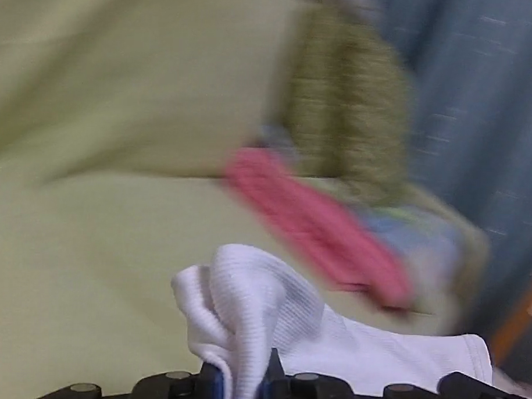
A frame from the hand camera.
### How wide should I open the fingers to get around the pink cloth? (in cm)
12.4

### Give me the depth of the pink cloth. (in cm)
77.5

